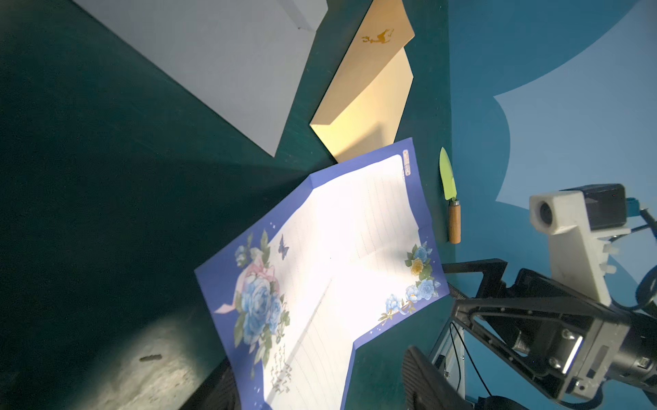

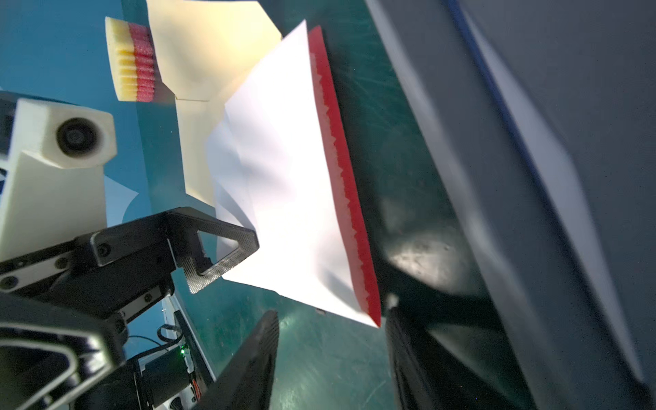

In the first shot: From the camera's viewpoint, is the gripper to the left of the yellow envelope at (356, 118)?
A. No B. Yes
B
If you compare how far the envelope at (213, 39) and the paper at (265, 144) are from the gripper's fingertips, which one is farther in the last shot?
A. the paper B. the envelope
B
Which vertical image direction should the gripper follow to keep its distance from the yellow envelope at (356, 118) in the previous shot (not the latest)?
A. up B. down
B
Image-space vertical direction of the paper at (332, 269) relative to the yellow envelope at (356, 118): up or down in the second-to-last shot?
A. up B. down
B
